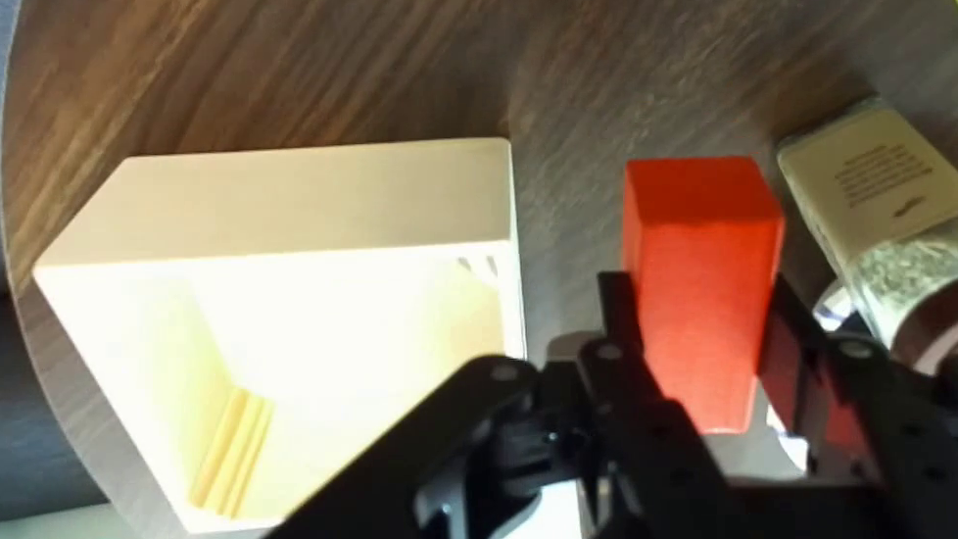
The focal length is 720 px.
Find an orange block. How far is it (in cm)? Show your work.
Position in the image: (702, 263)
Edges: (636, 295), (771, 295)
Apparent size = 771 - 636 = 135 px
Physical size ≈ 2.8 cm
Depth = focal length · physical size / apparent size = 720 · 2.8 / 135 = 14.9 cm
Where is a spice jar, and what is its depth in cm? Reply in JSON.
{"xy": [912, 214], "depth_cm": 20.7}
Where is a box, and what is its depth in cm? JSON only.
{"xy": [324, 199], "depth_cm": 22.3}
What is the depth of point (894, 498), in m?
0.09
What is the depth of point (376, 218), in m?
0.21
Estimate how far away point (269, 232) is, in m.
0.21
